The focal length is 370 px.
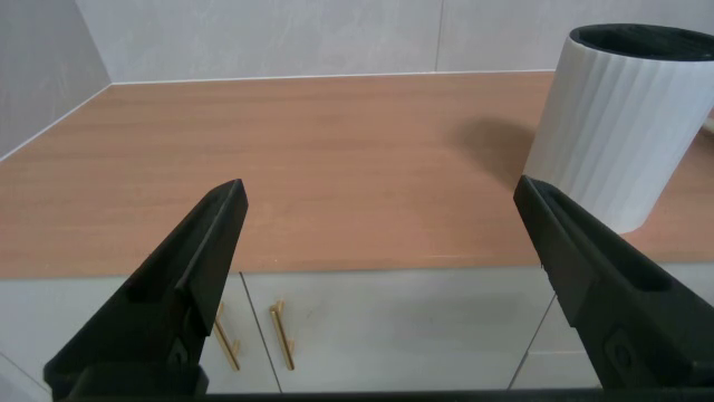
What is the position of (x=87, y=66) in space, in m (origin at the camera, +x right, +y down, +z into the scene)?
(-0.597, -0.310, 0.795)

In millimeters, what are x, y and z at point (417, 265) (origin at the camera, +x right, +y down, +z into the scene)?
(69, 66, 411)

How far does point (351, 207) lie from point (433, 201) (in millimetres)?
110

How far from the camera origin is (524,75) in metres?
0.87

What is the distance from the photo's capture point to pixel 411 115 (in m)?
0.70

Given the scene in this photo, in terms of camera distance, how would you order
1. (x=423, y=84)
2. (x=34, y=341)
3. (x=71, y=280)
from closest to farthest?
1. (x=71, y=280)
2. (x=34, y=341)
3. (x=423, y=84)

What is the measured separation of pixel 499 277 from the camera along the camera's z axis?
1.456 feet

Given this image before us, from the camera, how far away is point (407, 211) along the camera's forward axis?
47.6 centimetres

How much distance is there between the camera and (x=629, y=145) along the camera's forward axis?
1.208ft

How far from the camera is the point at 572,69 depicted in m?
0.38

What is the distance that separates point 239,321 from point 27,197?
362 millimetres

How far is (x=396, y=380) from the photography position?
0.64 m

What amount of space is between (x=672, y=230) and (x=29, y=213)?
2.744 ft

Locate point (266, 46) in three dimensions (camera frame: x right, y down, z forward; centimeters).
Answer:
(-20.7, -36.5, 82.6)

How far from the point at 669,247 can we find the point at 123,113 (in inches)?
36.78

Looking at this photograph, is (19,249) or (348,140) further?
(348,140)

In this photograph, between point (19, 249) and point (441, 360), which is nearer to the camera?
point (19, 249)

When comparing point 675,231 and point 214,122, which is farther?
point 214,122

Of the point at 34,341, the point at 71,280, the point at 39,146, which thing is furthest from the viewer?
the point at 39,146

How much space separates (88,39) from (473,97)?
2.806ft

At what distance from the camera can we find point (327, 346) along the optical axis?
0.55 meters

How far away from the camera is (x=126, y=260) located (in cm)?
41.9

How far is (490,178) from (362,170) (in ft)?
0.62
